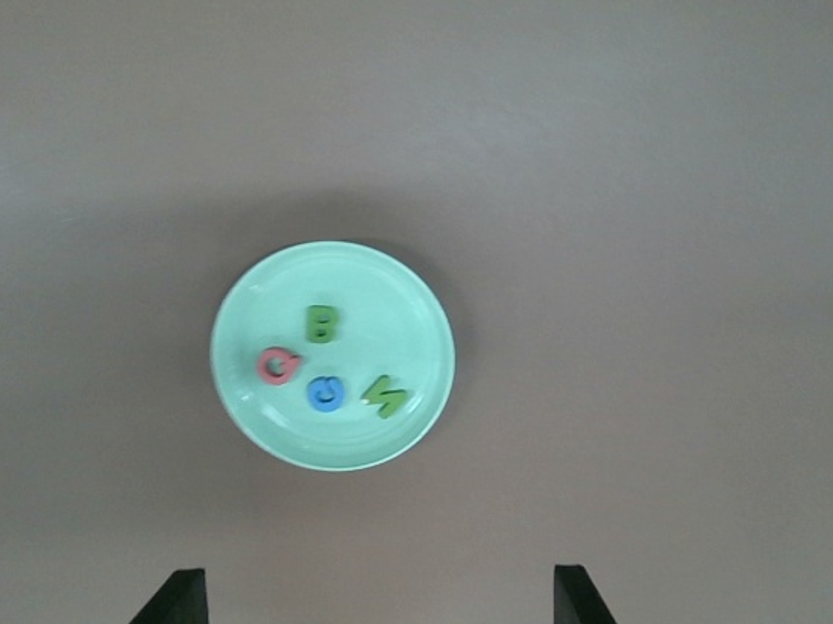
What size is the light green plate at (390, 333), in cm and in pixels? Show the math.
Real size ≈ 19.9 cm
Edge pixels: (211, 356), (454, 356)
Size in pixels = 454 - 211 = 243 px
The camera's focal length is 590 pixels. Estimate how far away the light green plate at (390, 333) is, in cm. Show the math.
Distance = focal length * real size / size in pixels = 590 * 19.9 / 243 = 48.3 cm
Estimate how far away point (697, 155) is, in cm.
46.1
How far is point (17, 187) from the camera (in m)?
0.456
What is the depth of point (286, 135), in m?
0.451
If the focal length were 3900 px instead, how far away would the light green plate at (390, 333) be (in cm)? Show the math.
Distance = focal length * real size / size in pixels = 3900 * 19.9 / 243 = 319.4 cm
